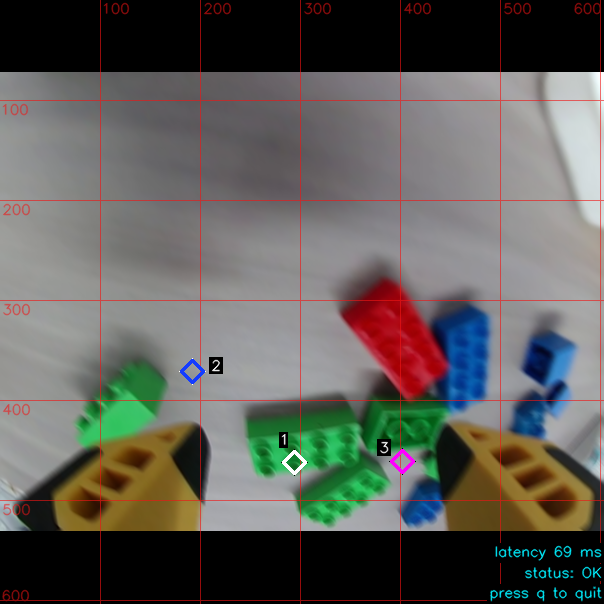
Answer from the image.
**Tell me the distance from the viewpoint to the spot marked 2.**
About 0.156 m.

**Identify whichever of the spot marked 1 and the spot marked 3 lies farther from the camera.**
The spot marked 3.

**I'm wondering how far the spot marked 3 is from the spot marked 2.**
About 0.171 m.

